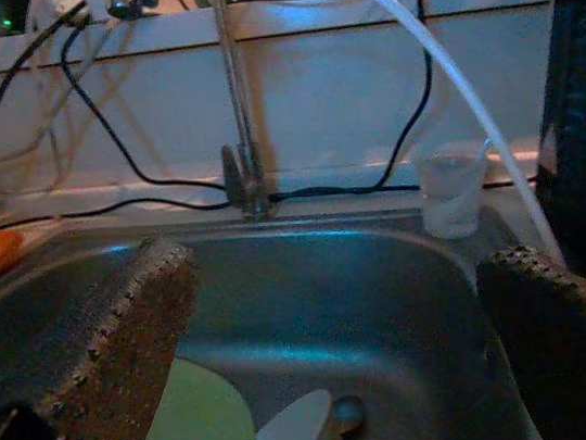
<question>Tell me the distance from the camera to the small plastic cup at <449, 193>.
A) 0.62m B) 0.41m</question>
<answer>B)</answer>
<question>Tell me the distance from the camera to pixel <413, 439>.
A) 0.61m B) 0.28m C) 0.41m</question>
<answer>C)</answer>
<question>Tell me the distance from the camera to pixel <152, 158>.
A) 0.57m B) 1.13m C) 0.29m D) 0.15m</question>
<answer>A)</answer>
